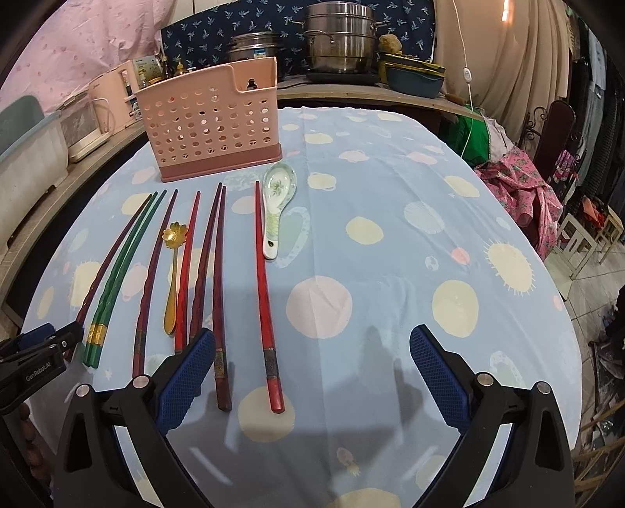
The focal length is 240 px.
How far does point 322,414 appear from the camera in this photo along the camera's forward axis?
0.119 metres

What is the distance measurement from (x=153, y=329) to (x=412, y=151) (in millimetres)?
411

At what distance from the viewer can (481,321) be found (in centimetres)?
15.2

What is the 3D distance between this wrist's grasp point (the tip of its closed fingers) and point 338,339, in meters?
0.028

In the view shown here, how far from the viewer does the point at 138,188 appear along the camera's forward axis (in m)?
0.286

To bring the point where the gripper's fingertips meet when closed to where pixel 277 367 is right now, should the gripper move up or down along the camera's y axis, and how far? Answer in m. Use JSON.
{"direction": "down", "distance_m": 0.028}

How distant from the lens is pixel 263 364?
0.458ft

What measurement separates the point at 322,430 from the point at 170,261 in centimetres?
18.5

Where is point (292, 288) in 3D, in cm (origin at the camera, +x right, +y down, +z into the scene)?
(-1.6, 1.9, 17.6)

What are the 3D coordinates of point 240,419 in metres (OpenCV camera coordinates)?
(-0.043, 0.091, 0.115)

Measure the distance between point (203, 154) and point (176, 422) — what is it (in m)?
0.309

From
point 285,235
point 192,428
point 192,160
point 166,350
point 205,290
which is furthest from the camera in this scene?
point 192,160

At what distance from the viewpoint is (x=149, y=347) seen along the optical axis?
14.1 centimetres

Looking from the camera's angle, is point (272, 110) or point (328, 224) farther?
point (272, 110)

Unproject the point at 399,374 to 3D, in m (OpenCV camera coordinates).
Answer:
(0.053, 0.069, 0.132)

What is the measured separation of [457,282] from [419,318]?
2.09 inches

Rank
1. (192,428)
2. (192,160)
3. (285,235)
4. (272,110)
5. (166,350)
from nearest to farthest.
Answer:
(192,428) → (166,350) → (285,235) → (272,110) → (192,160)

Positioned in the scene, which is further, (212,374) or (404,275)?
(404,275)

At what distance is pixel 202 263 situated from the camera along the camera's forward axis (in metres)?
0.190

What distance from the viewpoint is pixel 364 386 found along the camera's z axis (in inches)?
5.07

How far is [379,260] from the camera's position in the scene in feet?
0.630

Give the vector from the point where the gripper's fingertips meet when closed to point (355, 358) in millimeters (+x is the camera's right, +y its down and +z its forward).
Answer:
(25, 23, 12)

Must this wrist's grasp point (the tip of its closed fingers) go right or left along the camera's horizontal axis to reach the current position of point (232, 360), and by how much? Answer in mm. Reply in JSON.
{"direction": "left", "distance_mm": 53}

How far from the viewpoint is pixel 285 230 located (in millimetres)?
216

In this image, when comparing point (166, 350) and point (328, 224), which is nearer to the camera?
point (166, 350)

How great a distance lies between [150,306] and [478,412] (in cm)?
21.7

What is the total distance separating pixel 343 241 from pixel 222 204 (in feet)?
0.451
